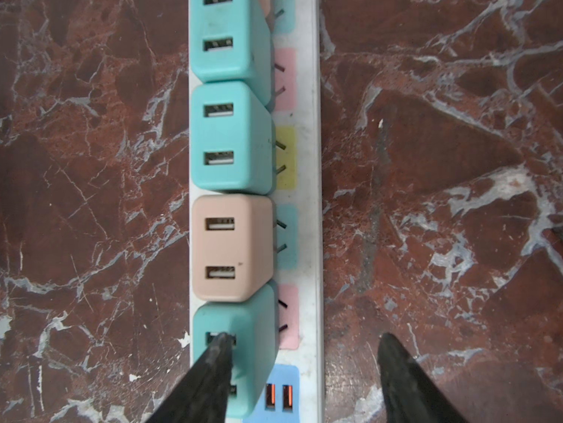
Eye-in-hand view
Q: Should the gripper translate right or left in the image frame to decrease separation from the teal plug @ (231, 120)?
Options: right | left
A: left
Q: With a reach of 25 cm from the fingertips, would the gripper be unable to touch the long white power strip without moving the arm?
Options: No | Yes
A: No
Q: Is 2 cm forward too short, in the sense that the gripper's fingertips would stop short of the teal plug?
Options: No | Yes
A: Yes
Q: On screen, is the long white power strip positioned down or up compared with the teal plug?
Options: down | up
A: up
